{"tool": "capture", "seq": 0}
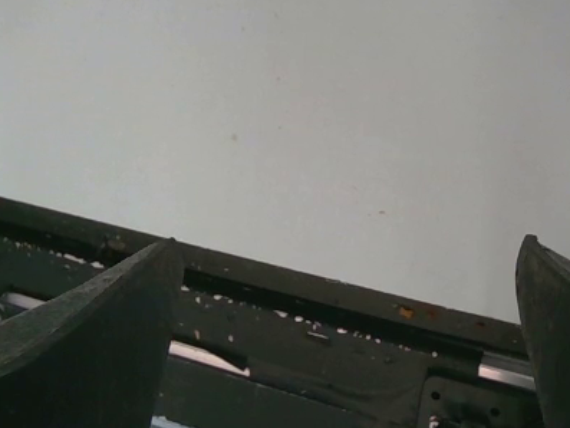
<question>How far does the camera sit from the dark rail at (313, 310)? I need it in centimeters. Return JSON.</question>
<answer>{"estimate_cm": 45.8}</answer>
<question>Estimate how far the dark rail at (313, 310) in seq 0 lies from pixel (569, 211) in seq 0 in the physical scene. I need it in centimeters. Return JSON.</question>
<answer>{"estimate_cm": 19.3}</answer>
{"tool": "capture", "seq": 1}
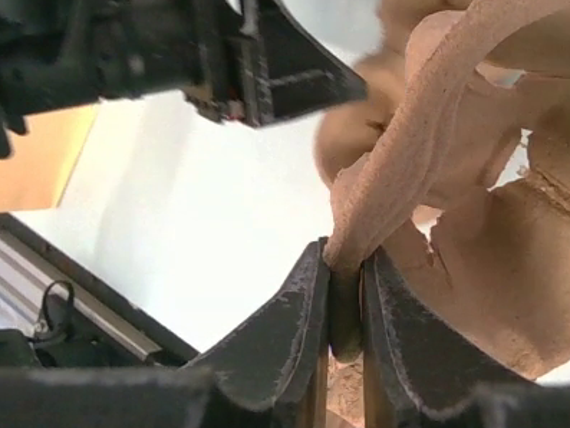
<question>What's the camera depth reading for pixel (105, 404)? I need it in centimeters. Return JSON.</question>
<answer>{"estimate_cm": 3.4}</answer>
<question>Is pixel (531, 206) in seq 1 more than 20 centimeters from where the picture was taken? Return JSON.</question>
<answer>{"estimate": false}</answer>
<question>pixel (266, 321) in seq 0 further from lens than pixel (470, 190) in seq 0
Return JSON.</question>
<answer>{"estimate": true}</answer>
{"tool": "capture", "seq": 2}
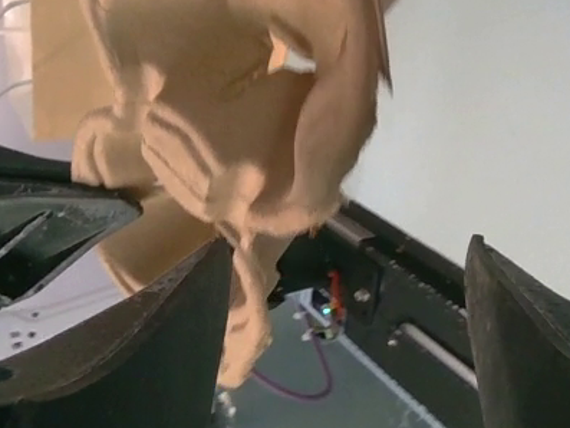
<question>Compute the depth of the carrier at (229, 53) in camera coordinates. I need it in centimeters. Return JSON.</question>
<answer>{"estimate_cm": 19.7}</answer>
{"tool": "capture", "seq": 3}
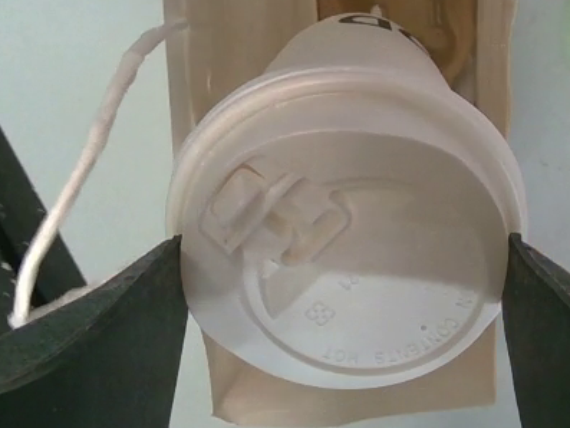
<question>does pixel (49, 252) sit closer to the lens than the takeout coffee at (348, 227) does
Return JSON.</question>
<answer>{"estimate": false}</answer>
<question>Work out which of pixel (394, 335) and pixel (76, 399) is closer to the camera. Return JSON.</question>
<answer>{"estimate": "pixel (76, 399)"}</answer>
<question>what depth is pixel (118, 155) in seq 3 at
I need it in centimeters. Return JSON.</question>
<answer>{"estimate_cm": 42.8}</answer>
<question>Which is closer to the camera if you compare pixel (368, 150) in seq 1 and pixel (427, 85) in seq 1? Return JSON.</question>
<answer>{"estimate": "pixel (427, 85) in seq 1"}</answer>
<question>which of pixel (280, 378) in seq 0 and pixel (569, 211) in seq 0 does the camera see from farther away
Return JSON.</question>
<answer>{"estimate": "pixel (280, 378) in seq 0"}</answer>
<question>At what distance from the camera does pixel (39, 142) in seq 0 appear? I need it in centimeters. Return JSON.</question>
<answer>{"estimate_cm": 52.4}</answer>
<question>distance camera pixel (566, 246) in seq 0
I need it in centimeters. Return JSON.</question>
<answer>{"estimate_cm": 37.1}</answer>
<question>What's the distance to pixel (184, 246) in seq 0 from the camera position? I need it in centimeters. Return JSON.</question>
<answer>{"estimate_cm": 49.2}</answer>
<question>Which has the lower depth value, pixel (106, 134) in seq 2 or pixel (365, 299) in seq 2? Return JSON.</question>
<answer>{"estimate": "pixel (106, 134) in seq 2"}</answer>
